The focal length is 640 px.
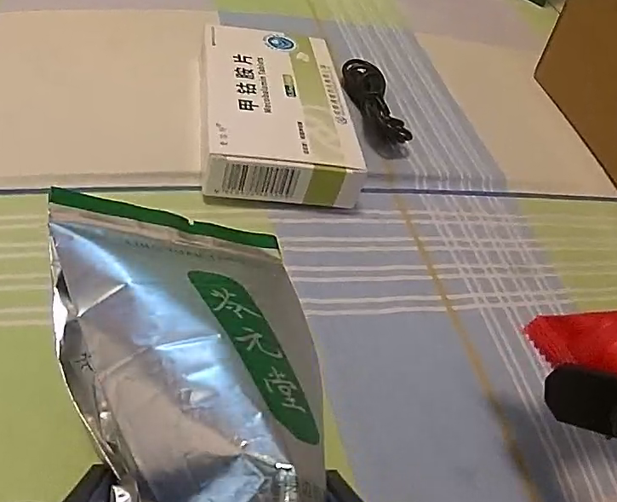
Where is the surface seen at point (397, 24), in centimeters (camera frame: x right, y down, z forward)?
(7.1, -17.3, 46.3)

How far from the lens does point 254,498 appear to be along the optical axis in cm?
12.0

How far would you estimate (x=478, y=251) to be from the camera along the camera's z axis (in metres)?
0.310

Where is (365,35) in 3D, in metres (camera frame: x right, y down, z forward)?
(0.044, -0.154, 0.437)

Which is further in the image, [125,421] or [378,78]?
[378,78]

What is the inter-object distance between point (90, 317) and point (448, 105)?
0.312 meters

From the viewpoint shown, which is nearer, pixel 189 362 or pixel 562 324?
pixel 189 362

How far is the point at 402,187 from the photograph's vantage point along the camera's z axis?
1.075 ft

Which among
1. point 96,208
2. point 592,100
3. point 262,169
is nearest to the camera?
point 96,208

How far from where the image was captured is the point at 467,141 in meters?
0.375

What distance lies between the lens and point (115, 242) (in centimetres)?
16.1

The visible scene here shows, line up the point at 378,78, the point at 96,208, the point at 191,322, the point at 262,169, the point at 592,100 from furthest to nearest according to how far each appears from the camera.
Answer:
the point at 592,100 > the point at 378,78 > the point at 262,169 > the point at 96,208 > the point at 191,322

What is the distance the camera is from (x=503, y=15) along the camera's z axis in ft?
1.791

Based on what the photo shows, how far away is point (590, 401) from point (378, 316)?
0.104 meters

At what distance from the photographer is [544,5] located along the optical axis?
1.966 ft

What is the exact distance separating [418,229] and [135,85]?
168 mm

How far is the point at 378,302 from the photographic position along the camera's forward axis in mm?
268

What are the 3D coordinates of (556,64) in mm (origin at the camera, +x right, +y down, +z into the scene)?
(188, -142, 441)

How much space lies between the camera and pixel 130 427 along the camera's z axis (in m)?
0.127

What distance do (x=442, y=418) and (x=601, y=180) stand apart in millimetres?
243

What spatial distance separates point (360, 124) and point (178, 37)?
0.126 m
